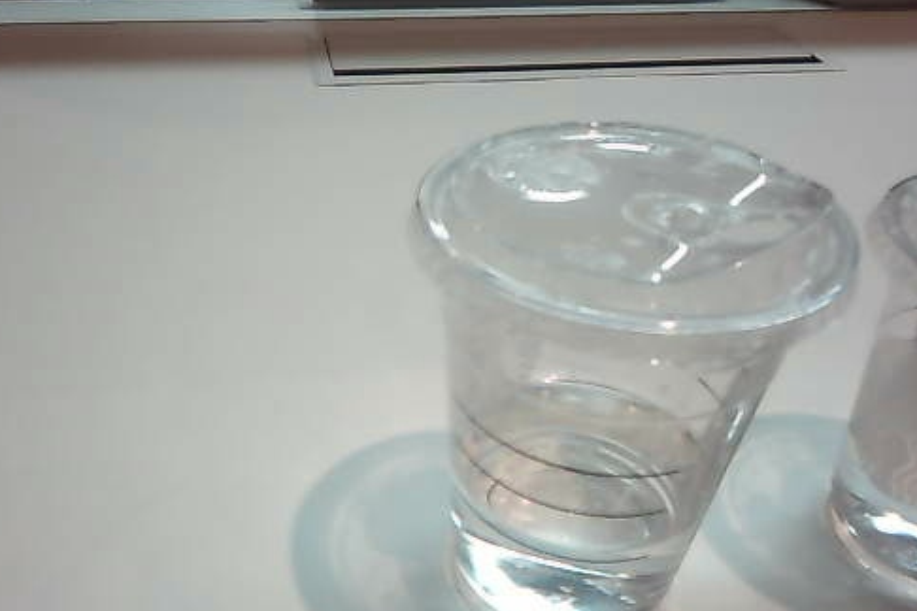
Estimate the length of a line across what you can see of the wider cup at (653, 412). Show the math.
Physical span ≈ 12.3 cm
Edge pixels: (620, 124), (672, 577)
Span in pixels = √((672 - 620)² + (577 - 124)²) = 456 px
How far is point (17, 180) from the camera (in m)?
0.48
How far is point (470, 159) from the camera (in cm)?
20.4
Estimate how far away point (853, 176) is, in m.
0.51
